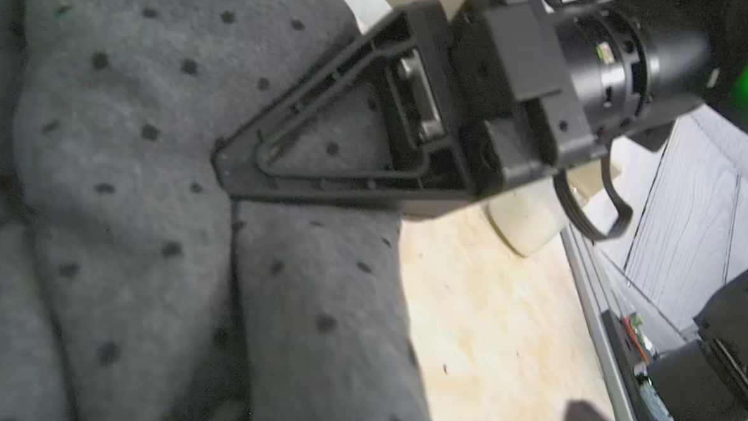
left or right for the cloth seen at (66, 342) Aligning the TCP with the cloth seen at (66, 342) requires a shift to the left.
